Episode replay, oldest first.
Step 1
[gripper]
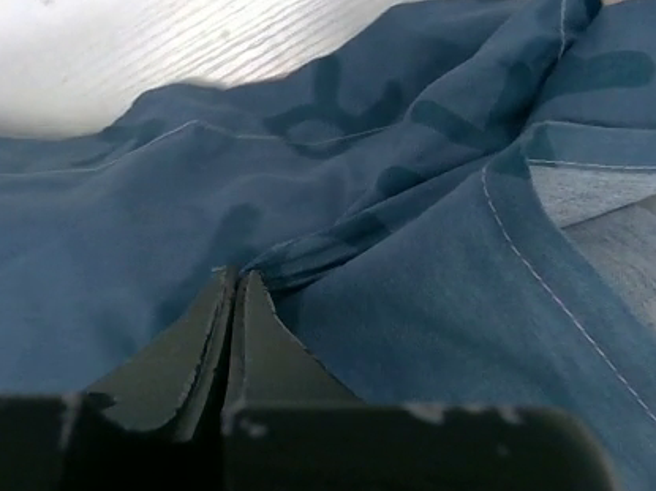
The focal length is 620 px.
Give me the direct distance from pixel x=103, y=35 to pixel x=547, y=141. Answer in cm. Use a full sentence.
A string stretched from pixel x=103, y=35 to pixel x=547, y=141 would measure 19.8 centimeters.
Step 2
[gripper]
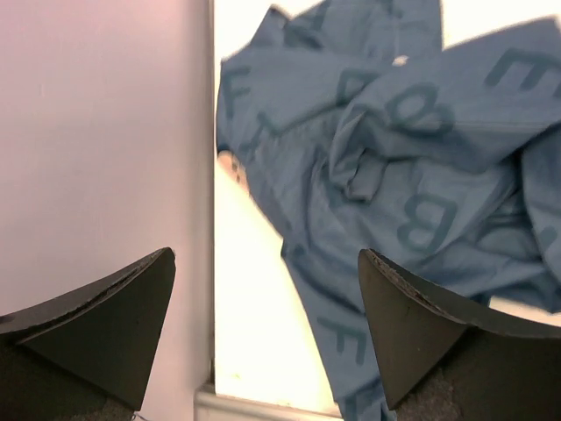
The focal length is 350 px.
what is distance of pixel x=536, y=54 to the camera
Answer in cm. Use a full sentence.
The camera sees pixel x=536, y=54 at a depth of 25.9 centimeters.
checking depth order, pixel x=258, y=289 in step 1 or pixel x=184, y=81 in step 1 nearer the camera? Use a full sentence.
Weighing pixel x=258, y=289 in step 1 against pixel x=184, y=81 in step 1 for camera distance, the nearer is pixel x=258, y=289 in step 1.
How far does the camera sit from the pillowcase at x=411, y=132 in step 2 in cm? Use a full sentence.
The camera is separated from the pillowcase at x=411, y=132 in step 2 by 29.4 centimeters.
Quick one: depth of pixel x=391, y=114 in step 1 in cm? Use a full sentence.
Relative to the camera, pixel x=391, y=114 in step 1 sits at a depth of 24.1 centimeters.
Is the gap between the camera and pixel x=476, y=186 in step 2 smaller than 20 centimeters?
no
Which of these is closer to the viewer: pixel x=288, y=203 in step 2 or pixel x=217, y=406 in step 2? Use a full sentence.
Of pixel x=288, y=203 in step 2 and pixel x=217, y=406 in step 2, the lower depth value goes to pixel x=288, y=203 in step 2.
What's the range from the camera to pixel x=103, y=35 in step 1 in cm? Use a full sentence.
Pixel x=103, y=35 in step 1 lies at roughly 27.1 centimeters from the camera.
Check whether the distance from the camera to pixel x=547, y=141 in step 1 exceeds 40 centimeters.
no
